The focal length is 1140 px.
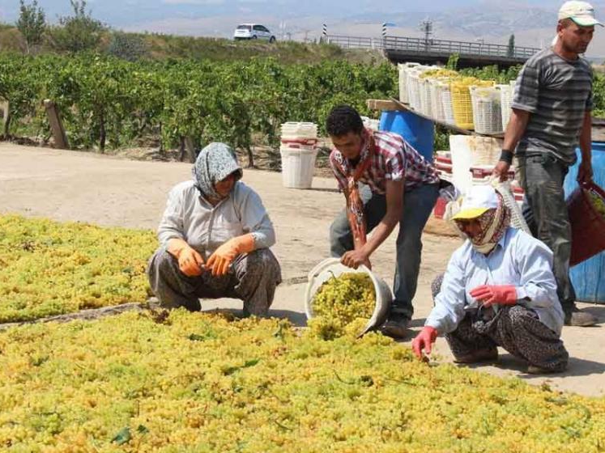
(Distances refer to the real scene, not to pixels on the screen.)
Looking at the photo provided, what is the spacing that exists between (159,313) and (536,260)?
2.62 metres

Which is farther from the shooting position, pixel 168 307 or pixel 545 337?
pixel 168 307

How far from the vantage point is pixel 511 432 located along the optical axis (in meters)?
5.25

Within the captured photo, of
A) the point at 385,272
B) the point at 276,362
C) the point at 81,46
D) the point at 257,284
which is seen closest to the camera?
the point at 276,362

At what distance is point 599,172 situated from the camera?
340 inches

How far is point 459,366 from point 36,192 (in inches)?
332

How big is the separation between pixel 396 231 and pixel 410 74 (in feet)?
7.31

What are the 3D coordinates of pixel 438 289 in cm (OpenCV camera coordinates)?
(85, 39, 711)

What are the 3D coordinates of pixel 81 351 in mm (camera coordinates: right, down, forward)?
(-1277, 723, 6576)

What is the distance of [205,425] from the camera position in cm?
535

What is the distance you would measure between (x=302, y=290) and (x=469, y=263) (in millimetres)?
2649

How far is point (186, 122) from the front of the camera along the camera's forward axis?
19703 mm

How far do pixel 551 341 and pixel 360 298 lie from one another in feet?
4.79

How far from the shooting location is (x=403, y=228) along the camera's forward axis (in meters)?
7.58

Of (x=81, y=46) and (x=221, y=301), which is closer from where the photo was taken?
(x=221, y=301)

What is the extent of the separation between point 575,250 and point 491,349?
1.78 metres

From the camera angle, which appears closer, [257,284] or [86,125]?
[257,284]

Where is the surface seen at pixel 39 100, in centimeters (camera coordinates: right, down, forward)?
(-514, -246, 2223)

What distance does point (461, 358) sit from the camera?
6806mm

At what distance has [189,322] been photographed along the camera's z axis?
289 inches

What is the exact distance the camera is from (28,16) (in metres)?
72.3

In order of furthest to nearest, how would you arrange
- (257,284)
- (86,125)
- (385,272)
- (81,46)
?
(81,46) > (86,125) > (385,272) > (257,284)

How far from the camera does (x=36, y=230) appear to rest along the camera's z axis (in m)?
10.7
